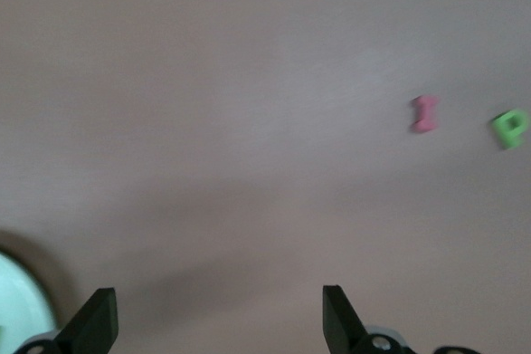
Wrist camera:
- How far forward must the end effector still travel before its fingertips come level with the green plate seen at 1,308, in centimetres? Reply in plain English.
- For the fingertips to be even with the green plate seen at 1,308, the arm must advance 15.7 cm.
- How far across, left or right, is the green plate seen at 1,308 from the jaws, in centimetres? Reply in plain English.
- The TCP must translate sideways to align with the green plate seen at 1,308, by 21.8 cm to the left.
- The green plate seen at 1,308: how far above or below the gripper axis, as the wrist camera sees it, in centimetres? Reply in plain English.
- The end-effector-frame vertical offset from the gripper line to the green plate seen at 1,308 comes out to 9.7 cm down.
